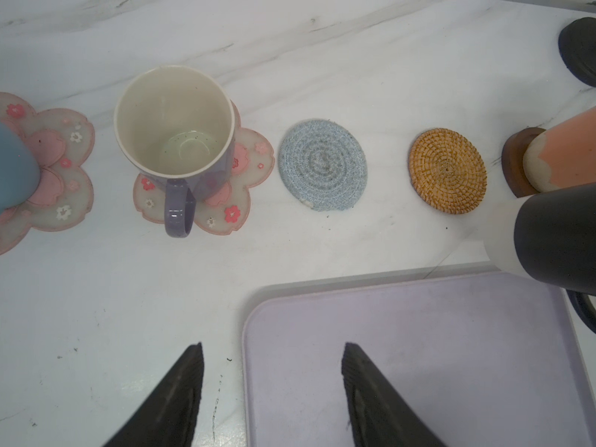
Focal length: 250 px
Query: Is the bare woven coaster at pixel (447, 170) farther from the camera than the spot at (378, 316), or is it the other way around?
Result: the bare woven coaster at pixel (447, 170)
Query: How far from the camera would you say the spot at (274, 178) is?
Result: about 28.2 centimetres
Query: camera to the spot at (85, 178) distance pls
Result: about 23.2 centimetres
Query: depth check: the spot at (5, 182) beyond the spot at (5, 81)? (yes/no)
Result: no
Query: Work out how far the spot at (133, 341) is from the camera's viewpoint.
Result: about 22.1 centimetres
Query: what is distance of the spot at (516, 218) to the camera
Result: about 24.1 centimetres
